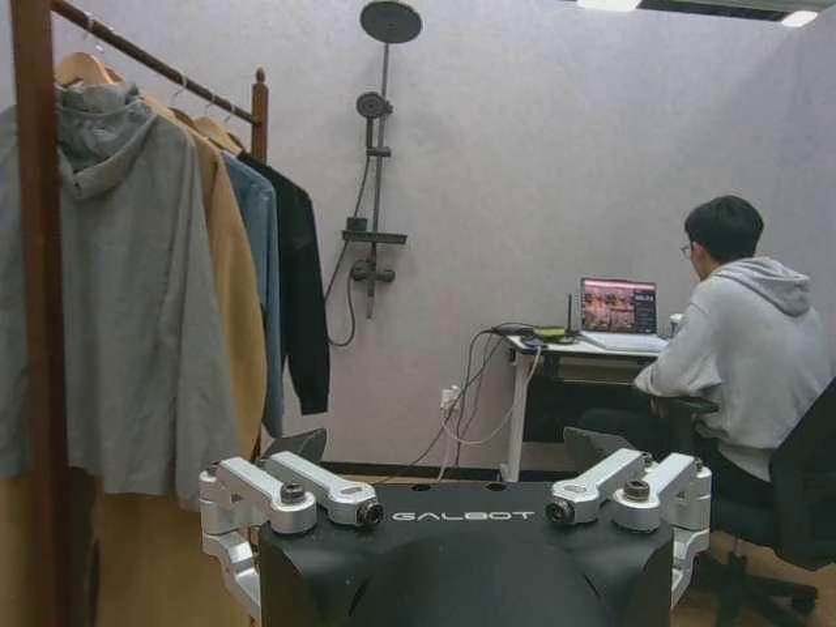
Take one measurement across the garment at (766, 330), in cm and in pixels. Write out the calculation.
Physical size: about 50.1 cm
Opposite edges: (700, 432), (803, 275)
Size in pixels = sqrt((803 - 700)^2 + (432 - 275)^2) = 188 px
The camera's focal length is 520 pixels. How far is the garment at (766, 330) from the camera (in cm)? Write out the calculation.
Depth = focal length * physical size / size in pixels = 520 * 50.1 / 188 = 138.6 cm
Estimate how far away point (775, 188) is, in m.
2.352
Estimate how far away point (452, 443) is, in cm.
242.5
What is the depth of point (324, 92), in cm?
223.0
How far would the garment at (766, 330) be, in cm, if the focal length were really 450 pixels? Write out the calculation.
Depth = focal length * physical size / size in pixels = 450 * 50.1 / 188 = 119.9 cm
